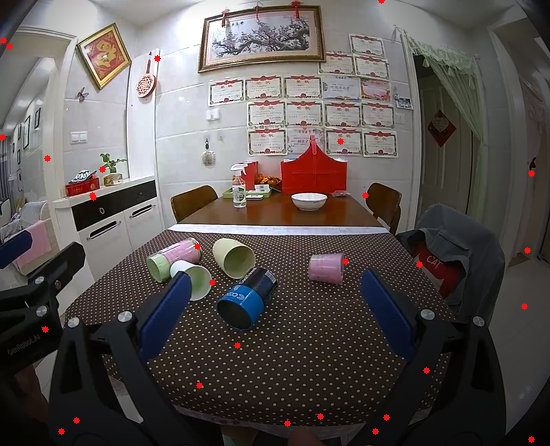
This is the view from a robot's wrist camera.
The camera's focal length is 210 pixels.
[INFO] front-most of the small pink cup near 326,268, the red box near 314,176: the small pink cup
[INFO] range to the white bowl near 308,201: 921 millimeters
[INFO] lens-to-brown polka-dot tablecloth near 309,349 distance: 262 millimeters
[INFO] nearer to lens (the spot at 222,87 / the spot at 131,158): the spot at 222,87
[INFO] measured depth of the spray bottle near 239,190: 1036 millimeters
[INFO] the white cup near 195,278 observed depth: 394 millimeters
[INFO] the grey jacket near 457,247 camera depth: 520 millimeters
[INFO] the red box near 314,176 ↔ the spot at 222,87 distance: 965 millimeters
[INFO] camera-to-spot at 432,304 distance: 300 millimeters
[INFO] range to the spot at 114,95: 1240 millimeters
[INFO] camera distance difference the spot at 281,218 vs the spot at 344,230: 155 millimeters
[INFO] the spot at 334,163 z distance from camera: 1246 millimeters
